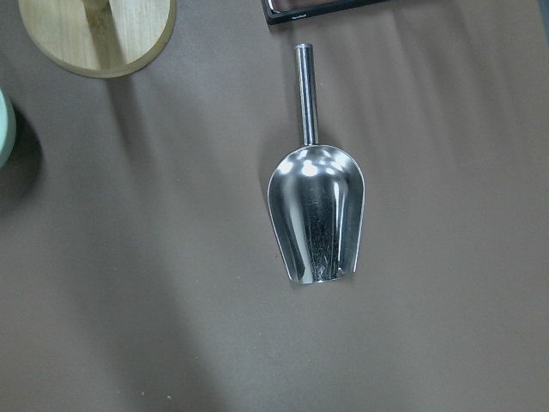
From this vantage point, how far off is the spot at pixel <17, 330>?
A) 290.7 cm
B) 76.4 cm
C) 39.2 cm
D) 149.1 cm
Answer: C)
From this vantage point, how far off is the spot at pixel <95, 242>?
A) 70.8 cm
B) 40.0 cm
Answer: B)
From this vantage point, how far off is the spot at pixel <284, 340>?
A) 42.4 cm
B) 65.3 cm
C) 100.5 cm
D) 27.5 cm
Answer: A)
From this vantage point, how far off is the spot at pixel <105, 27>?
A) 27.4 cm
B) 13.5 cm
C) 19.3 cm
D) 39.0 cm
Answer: D)
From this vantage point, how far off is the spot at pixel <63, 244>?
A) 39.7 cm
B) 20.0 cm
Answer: A)
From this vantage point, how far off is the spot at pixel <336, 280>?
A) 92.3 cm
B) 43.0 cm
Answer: B)
